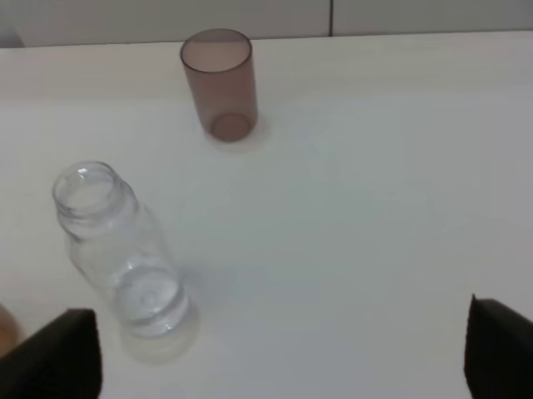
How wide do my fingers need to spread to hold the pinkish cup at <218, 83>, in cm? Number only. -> 6.6
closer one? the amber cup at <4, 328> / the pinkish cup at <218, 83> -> amber cup
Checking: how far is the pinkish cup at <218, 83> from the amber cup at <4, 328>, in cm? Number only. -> 28.5
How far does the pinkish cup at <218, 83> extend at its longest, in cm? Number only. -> 11.8
